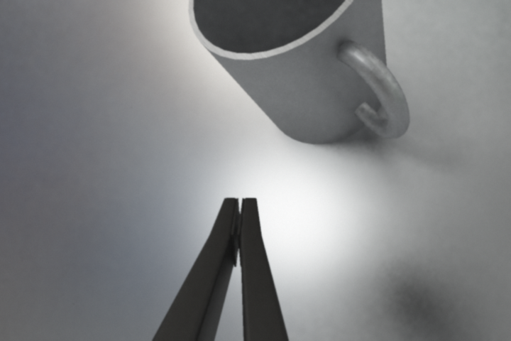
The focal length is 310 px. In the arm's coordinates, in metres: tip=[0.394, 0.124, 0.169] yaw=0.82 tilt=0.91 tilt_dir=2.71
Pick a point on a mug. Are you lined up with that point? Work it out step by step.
Mug: pixel (307, 65)
Going straight down, the gripper lands at: (323, 239)
Offset right in the image ≈ 0.017 m (measured parallel to the ground, though from here the point appears left of the landing spot)
Offset up in the image ≈ 0.069 m
Image right, in the arm's axes = (cos(yaw), sin(yaw)) = (cos(0.82), sin(0.82)) = (0.682, 0.731)
Image up, in the arm's axes = (-sin(yaw), cos(yaw)) = (-0.731, 0.682)
Move = offset right · image right + offset up · image up = 0.017 · (0.682, 0.731) + 0.069 · (-0.731, 0.682) = (-0.039, 0.059) m
New position = tip + move = (0.394, 0.124) + (-0.039, 0.059) = (0.355, 0.183) m
Length of the move = √((-0.039)² + 0.059²) = 0.071 m
Lined up (within 0.02 m)? 0.071 ≥ 0.02, so no
